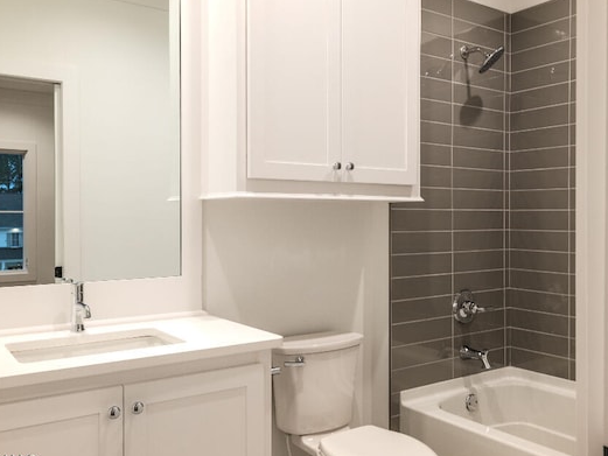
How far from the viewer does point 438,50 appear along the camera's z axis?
9.27 ft

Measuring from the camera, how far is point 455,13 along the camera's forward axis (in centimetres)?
290

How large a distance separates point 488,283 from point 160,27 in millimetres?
1953

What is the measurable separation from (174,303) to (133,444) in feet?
2.24

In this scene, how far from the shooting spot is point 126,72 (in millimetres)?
2099

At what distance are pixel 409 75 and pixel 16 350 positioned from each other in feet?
5.43

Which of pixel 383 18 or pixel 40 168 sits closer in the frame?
pixel 40 168

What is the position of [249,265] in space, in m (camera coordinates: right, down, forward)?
(-0.21, 0.14, 2.35)

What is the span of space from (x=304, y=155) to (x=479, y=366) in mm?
1547

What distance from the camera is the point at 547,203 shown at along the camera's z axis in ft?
9.72

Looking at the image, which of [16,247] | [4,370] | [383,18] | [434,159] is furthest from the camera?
[434,159]

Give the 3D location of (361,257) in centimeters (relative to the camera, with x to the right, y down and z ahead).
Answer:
(25, 13, 264)

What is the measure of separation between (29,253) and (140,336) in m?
0.43

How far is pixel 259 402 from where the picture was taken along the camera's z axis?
1.79 m

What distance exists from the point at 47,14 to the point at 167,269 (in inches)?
36.0

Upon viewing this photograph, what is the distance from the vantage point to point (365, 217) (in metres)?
2.64

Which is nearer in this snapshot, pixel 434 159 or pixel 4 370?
pixel 4 370

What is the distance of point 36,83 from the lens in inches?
75.5

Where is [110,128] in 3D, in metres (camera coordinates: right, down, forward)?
(-0.65, -0.33, 2.07)

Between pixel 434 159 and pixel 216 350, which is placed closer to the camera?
pixel 216 350

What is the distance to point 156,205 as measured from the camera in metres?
2.16

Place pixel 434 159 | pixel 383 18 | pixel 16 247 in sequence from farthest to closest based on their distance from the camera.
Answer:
pixel 434 159 → pixel 383 18 → pixel 16 247

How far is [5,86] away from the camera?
6.11 feet
